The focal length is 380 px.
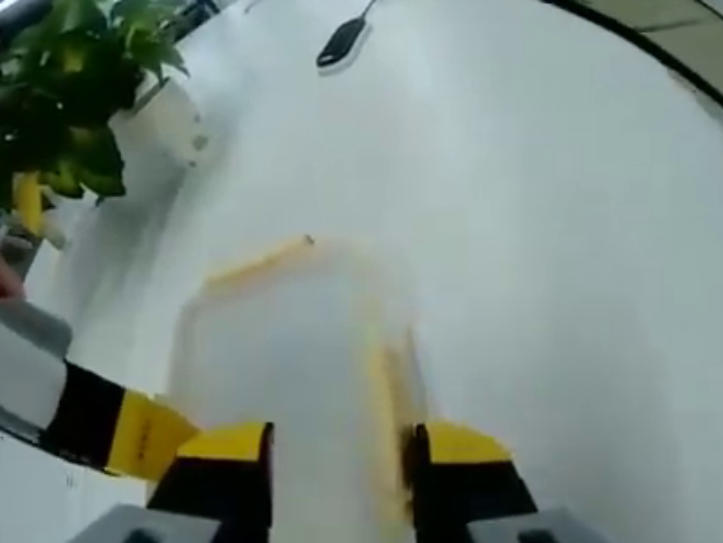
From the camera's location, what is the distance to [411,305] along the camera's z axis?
0.684ft

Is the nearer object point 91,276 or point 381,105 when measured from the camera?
point 381,105

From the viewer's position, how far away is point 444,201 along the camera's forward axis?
0.235 metres

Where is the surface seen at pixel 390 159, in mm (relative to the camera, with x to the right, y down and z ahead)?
(22, -84, 277)

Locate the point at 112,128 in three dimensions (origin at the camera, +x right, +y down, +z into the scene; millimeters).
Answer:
(-263, -148, 319)

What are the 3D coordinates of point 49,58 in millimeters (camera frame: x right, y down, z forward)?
(-303, -203, 231)

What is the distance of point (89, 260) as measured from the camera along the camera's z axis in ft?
1.526

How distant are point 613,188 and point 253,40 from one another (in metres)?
0.730

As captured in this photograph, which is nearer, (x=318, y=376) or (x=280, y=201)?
(x=318, y=376)

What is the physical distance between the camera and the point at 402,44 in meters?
0.369

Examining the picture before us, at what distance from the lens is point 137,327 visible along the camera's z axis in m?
0.316

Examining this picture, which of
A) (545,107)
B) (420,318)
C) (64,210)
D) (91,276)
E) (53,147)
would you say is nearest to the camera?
(420,318)

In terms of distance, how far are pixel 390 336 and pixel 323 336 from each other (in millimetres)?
43

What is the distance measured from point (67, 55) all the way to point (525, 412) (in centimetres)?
45.4

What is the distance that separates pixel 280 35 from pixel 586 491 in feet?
2.432

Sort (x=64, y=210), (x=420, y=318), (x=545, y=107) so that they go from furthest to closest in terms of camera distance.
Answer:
1. (x=64, y=210)
2. (x=545, y=107)
3. (x=420, y=318)

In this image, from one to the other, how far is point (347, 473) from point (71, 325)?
1.454ft

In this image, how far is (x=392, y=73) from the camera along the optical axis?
1.127 feet

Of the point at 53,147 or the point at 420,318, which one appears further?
the point at 53,147

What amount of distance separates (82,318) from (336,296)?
37.7cm

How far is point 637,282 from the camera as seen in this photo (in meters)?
0.155

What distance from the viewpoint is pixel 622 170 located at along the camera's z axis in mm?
186

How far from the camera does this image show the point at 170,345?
0.281m
